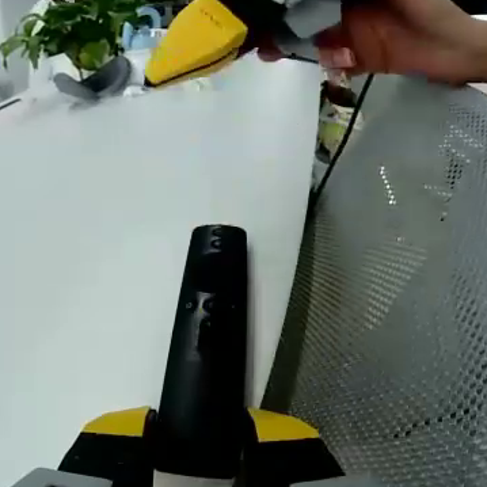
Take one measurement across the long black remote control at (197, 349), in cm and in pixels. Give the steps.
True size ≈ 3.2 cm
Edges: (171, 346), (245, 355)
Apparent size = √((245 − 171)² + (355 − 346)²) = 75 px
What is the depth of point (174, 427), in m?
0.098
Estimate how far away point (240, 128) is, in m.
0.352
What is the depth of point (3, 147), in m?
0.380
